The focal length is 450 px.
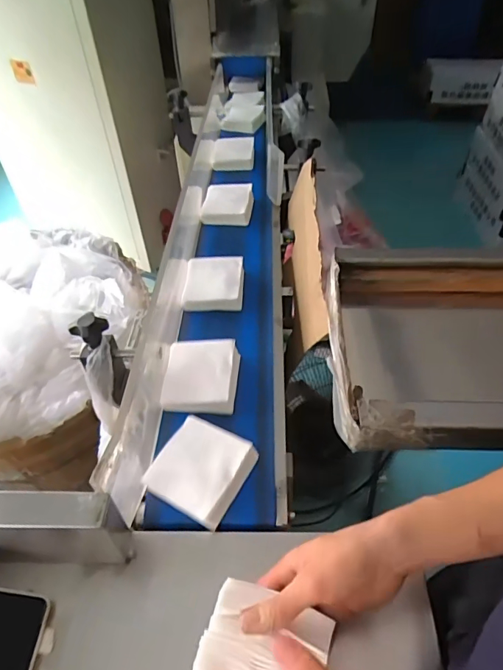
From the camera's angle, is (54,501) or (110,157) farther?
(110,157)

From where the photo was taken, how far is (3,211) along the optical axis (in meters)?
2.07

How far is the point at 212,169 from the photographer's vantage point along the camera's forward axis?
39.77 inches

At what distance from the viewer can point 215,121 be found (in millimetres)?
1210

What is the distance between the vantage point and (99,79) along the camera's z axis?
141.7cm

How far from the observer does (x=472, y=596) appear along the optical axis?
0.41m

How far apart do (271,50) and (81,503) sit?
4.121 feet

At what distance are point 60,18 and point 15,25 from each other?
0.22 metres

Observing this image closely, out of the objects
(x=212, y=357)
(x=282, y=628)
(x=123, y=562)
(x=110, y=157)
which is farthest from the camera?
(x=110, y=157)

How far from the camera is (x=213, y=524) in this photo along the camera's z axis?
0.49 meters

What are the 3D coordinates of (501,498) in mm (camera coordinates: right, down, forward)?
(200, 131, 362)

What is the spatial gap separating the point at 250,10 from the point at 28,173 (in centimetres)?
110.7

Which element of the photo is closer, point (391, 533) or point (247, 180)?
point (391, 533)

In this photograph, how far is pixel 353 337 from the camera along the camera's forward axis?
134.2 centimetres

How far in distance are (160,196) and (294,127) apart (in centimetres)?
86.7

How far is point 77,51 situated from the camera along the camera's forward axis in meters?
1.37

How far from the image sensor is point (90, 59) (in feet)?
4.51

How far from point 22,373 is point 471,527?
84.4 cm

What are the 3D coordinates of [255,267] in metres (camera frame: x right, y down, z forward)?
(0.006, -0.119, 0.797)

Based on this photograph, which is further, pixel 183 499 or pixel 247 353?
pixel 247 353

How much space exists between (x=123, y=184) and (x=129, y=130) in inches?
7.73

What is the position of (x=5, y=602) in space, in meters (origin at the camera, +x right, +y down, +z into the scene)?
(-0.229, 0.249, 0.423)

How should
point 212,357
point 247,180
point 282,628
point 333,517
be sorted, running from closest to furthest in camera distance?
point 282,628, point 212,357, point 247,180, point 333,517
